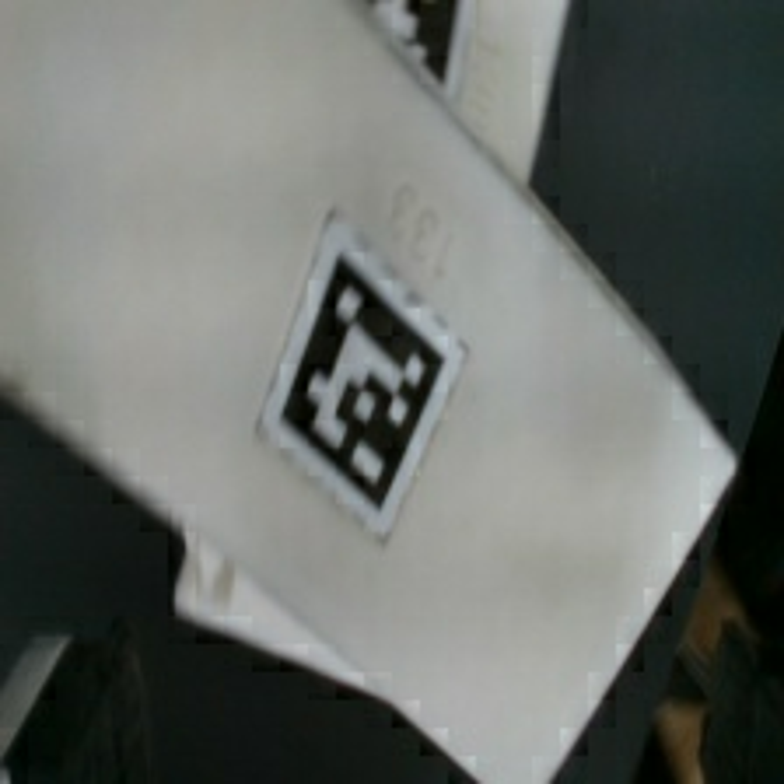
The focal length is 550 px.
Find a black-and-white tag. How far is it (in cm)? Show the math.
Position in the image: (365, 372)
Endpoints: (288, 348), (441, 409)
Size in the image = √((441 - 288)² + (409 - 348)²) = 165 px
Real size ≈ 2.7 cm
Distance = focal length × real size / size in the image = 550 × 2.7 / 165 = 9.0 cm
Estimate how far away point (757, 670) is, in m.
0.07
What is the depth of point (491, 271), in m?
0.09
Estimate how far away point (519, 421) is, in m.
0.10
